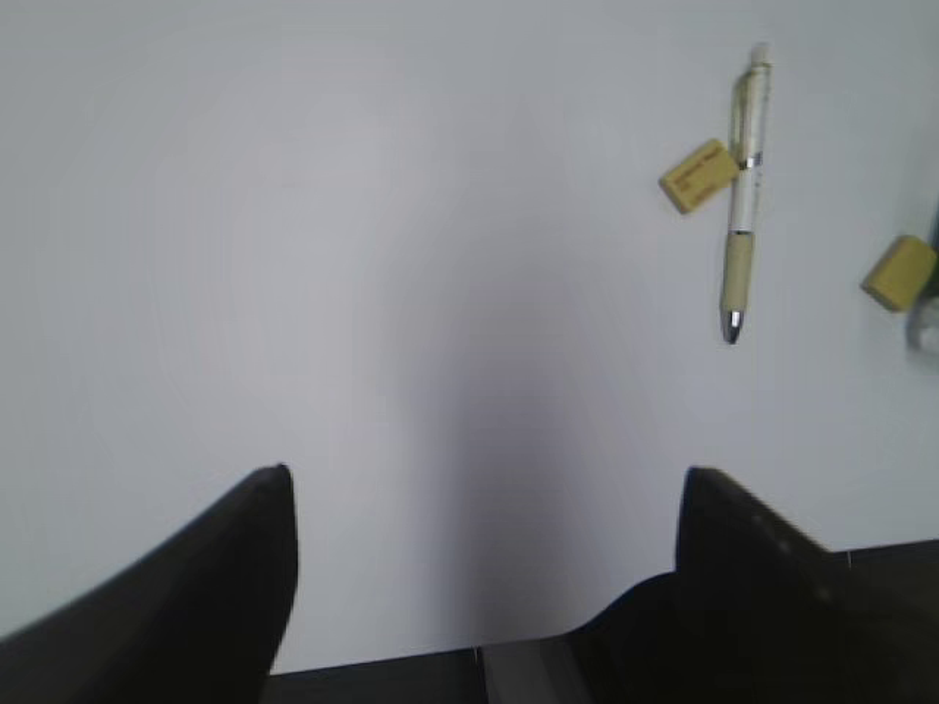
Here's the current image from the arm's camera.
Q1. If the gripper were to line up with the eraser at (709, 169), would it shift left or right? Use a full sentence.
A1. The lateral correction needed for the eraser at (709, 169) is to the right.

Q2. How far in front of the end effector tip, along its axis, is the eraser at (709, 169), in inches? Use a full sentence.
A2. The approach-axis offset between the TCP and the eraser at (709, 169) is 9.6 inches.

